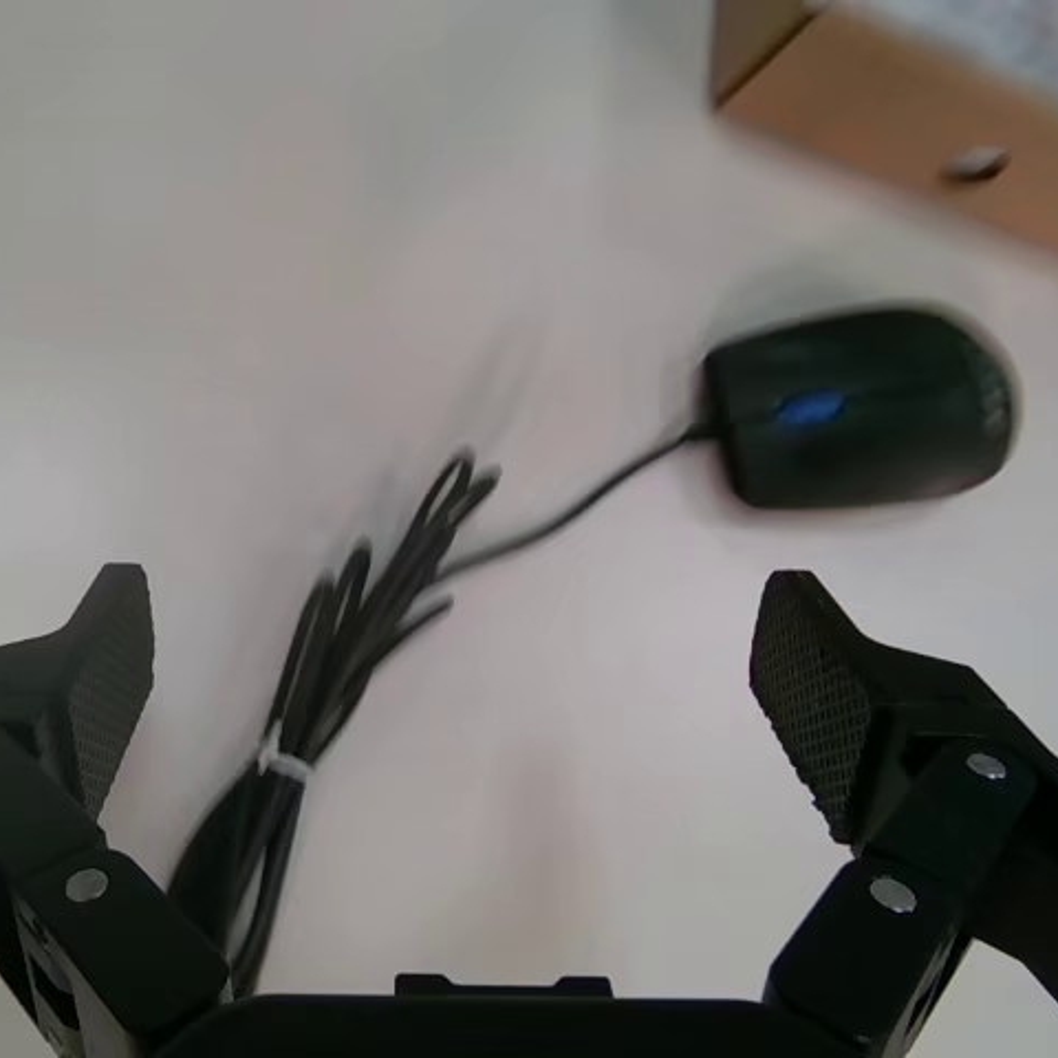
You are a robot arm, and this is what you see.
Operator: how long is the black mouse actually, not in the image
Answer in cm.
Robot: 8.6 centimeters
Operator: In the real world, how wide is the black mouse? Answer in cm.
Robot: 5.4 centimeters
